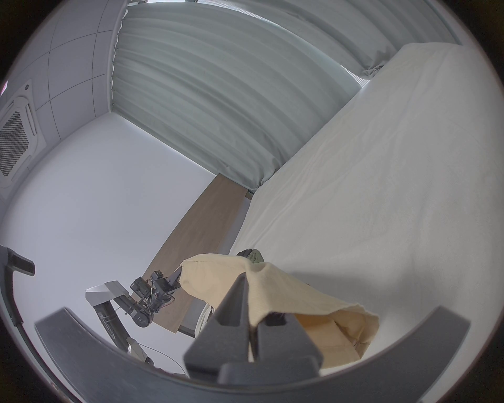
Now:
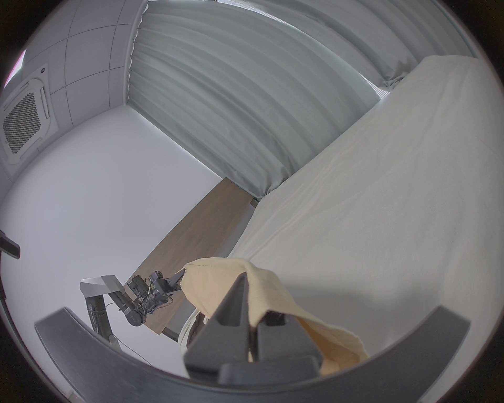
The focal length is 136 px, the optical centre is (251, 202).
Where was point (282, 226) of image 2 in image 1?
[280, 211]
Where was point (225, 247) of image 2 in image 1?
[227, 239]
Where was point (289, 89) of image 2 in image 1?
[275, 84]
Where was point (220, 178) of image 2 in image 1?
[214, 174]
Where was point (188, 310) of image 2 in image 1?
[200, 306]
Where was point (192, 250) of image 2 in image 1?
[196, 246]
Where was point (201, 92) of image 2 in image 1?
[188, 92]
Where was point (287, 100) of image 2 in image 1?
[273, 95]
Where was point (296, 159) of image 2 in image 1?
[286, 150]
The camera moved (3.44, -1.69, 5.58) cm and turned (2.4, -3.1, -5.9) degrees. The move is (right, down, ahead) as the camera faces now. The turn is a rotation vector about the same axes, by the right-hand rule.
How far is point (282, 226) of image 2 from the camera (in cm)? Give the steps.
In image 1: (280, 211)
Lens distortion: small
Corrected for the turn = (280, 211) rotated by (-2.4, 3.1, 5.9) degrees = (287, 220)
Shift in y = 220 - 226 = -6 px, too small to triangulate
Depth by eye: about 62.6 cm
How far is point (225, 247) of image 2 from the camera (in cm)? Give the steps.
In image 1: (227, 239)
Lens distortion: small
Corrected for the turn = (227, 239) rotated by (-2.4, 3.1, 5.9) degrees = (230, 243)
Shift in x = 230 - 225 = 5 px, too small to triangulate
Depth by eye: about 114.5 cm
